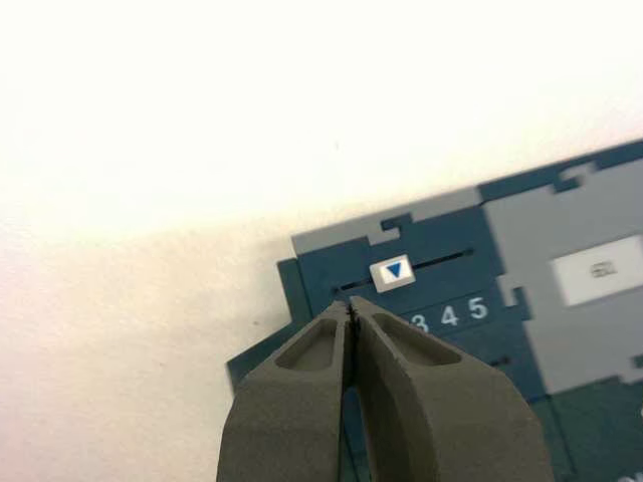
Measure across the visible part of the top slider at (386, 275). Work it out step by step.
Real size ≈ 2.1 cm
Opposite edges: (372, 280), (411, 267)
Size in the image = √((411 - 372)² + (280 - 267)²) = 41 px
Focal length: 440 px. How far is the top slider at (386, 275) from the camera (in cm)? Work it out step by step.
Depth = focal length × real size / size in the image = 440 × 2.1 / 41 = 22.5 cm
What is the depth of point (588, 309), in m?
0.217
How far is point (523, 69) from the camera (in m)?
0.330
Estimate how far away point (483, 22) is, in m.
0.334
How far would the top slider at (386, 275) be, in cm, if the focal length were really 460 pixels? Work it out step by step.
Depth = focal length × real size / size in the image = 460 × 2.1 / 41 = 23.6 cm
